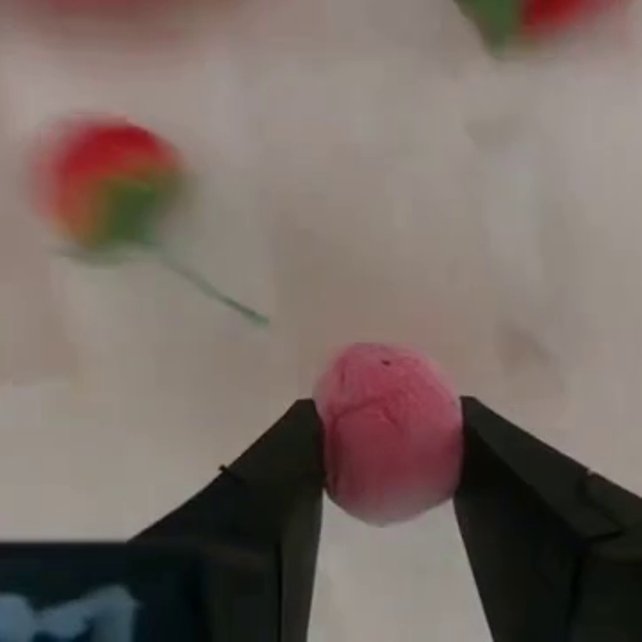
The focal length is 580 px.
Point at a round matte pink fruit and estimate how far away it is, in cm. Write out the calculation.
Pixel: (387, 430)
Edges: (379, 343), (404, 520)
Size in the image = sqrt((404 - 379)^2 + (520 - 343)^2) = 179 px
Real size: about 3.0 cm
Depth = focal length * real size / size in the image = 580 * 3.0 / 179 = 9.7 cm
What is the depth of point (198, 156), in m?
0.125
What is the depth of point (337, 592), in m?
0.141
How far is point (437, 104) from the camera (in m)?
0.128
